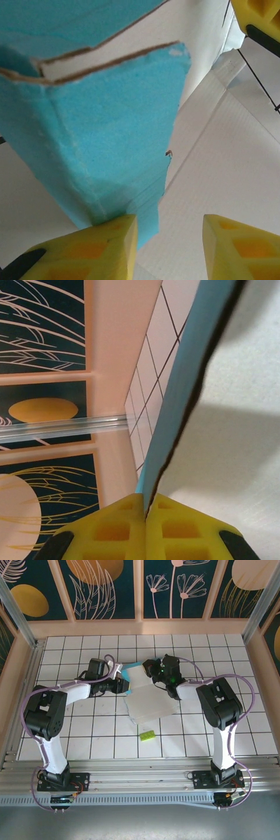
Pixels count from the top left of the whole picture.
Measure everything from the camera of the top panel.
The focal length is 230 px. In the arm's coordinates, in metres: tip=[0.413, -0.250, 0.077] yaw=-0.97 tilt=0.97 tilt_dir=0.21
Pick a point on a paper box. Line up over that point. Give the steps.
Paper box: at (236, 175)
Going straight down, the gripper lands at: (115, 230)
Error right in the picture ≈ 0.113 m
Error up in the picture ≈ 0.051 m
Picture right, in the arm's axes = (cos(yaw), sin(yaw)) = (cos(-0.97), sin(-0.97)) = (0.565, -0.825)
Picture up, in the arm's axes = (-sin(yaw), cos(yaw)) = (0.825, 0.565)
Move = error right × picture right + error up × picture up = 0.113 × (0.565, -0.825) + 0.051 × (0.825, 0.565) = (0.106, -0.064) m
New position = tip + move = (0.413, -0.250) + (0.106, -0.064) = (0.519, -0.314) m
Distance to move = √(0.106² + (-0.064)²) = 0.124 m
Already lined up (within 0.02 m)? 0.124 ≥ 0.02, so no
